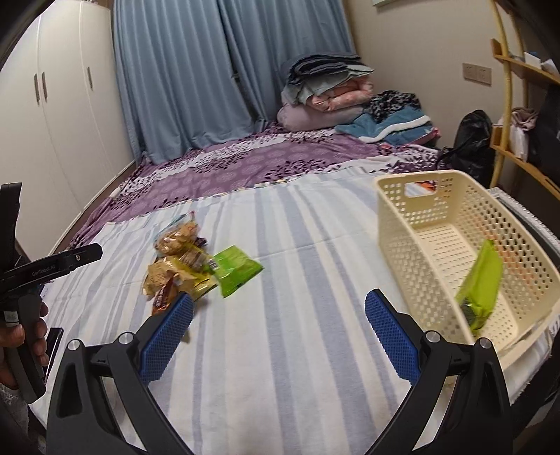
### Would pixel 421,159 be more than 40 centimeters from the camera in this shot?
yes

